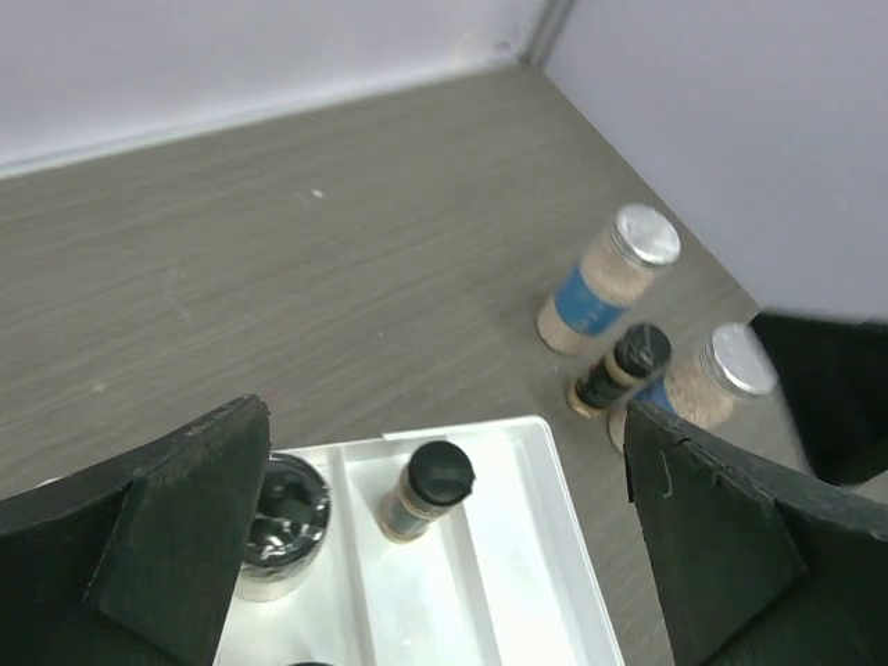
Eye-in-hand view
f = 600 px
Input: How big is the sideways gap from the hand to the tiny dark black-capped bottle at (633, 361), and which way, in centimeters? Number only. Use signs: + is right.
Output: +14.0
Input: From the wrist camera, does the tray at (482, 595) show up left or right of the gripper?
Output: right
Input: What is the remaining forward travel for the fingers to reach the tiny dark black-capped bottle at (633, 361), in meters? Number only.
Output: 0.201
